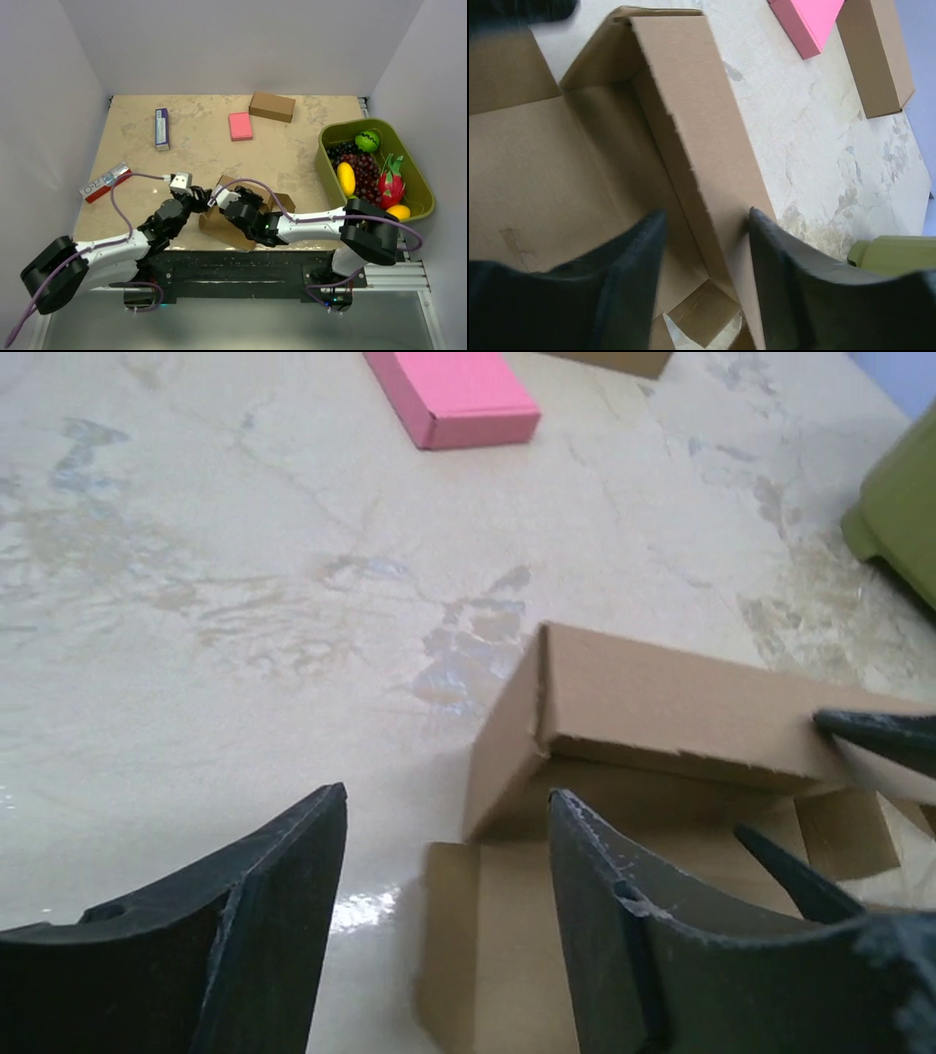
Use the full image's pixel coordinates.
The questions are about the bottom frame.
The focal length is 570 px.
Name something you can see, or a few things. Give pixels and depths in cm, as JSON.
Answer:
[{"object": "folded wall", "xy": [659, 696], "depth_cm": 19.1}]

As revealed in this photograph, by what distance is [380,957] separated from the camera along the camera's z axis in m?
0.217

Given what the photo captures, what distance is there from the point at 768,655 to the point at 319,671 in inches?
10.77

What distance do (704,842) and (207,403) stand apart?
37.5 centimetres

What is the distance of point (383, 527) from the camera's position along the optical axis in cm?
32.7

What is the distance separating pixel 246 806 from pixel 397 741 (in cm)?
7.0

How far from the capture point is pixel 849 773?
19.9 centimetres

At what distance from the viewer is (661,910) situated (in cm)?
7.5

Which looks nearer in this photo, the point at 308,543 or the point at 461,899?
the point at 461,899

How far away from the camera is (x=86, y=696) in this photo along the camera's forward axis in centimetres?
23.7

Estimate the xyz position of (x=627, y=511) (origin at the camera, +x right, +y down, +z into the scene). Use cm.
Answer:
(10.3, -13.5, 39.3)

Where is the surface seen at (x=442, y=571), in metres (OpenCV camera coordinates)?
(-0.020, -0.077, 0.322)

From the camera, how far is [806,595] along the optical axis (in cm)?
39.9

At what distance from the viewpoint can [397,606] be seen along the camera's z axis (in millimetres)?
302

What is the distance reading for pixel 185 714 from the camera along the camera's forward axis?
24.4 cm

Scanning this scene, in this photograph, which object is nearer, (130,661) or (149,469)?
(130,661)

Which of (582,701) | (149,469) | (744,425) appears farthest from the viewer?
(744,425)

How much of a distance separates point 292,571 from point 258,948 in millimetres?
242
